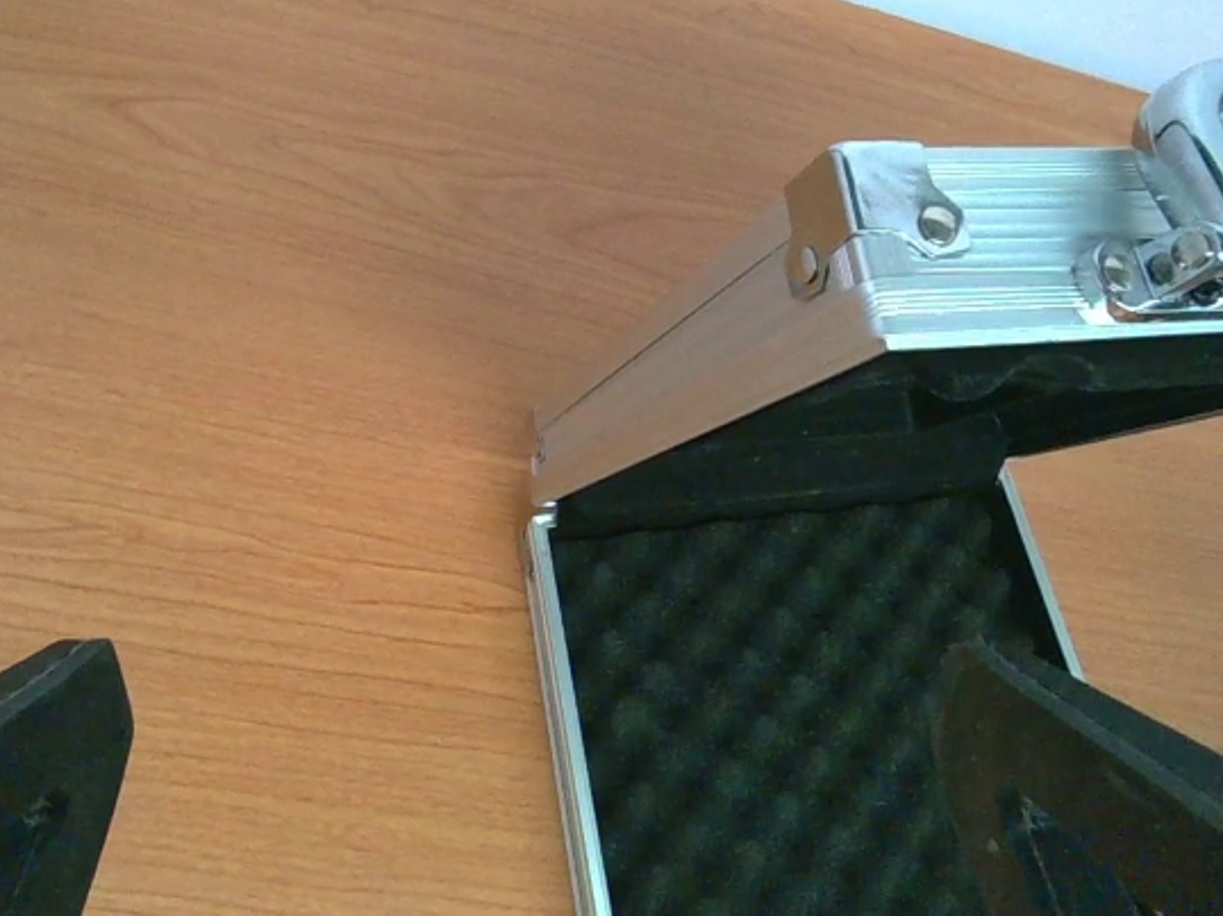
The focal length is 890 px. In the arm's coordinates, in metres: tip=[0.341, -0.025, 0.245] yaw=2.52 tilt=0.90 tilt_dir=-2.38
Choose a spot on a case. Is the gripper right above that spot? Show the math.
Case: pixel (778, 512)
Going straight down, the gripper lands at: (377, 765)
Error right in the picture: about 0.145 m
Error up in the picture: about 0.091 m
Picture right, in the arm's axes = (cos(yaw), sin(yaw)) = (cos(2.52), sin(2.52)) = (-0.813, 0.582)
Picture up, in the arm's axes = (-sin(yaw), cos(yaw)) = (-0.582, -0.813)
Move = error right * picture right + error up * picture up = 0.145 * (-0.813, 0.582) + 0.091 * (-0.582, -0.813) = (-0.171, 0.010) m
Target = tip + move = (0.341, -0.025) + (-0.171, 0.010) = (0.170, -0.015) m
Distance to move = sqrt((-0.171)^2 + 0.010^2) = 0.171 m
Lined up (within 0.02 m)? 0.171 >= 0.02, so no
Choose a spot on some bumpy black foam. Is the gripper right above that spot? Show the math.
Bumpy black foam: pixel (753, 660)
Going straight down, the gripper lands at: (377, 765)
Error right in the picture: about 0.133 m
Error up in the picture: about 0.036 m
Picture right, in the arm's axes = (cos(yaw), sin(yaw)) = (cos(2.52), sin(2.52)) = (-0.813, 0.582)
Picture up, in the arm's axes = (-sin(yaw), cos(yaw)) = (-0.582, -0.813)
Move = error right * picture right + error up * picture up = 0.133 * (-0.813, 0.582) + 0.036 * (-0.582, -0.813) = (-0.129, 0.048) m
Target = tip + move = (0.341, -0.025) + (-0.129, 0.048) = (0.212, 0.023) m
Distance to move = sqrt((-0.129)^2 + 0.048^2) = 0.138 m
Lined up (within 0.02 m)? 0.138 >= 0.02, so no
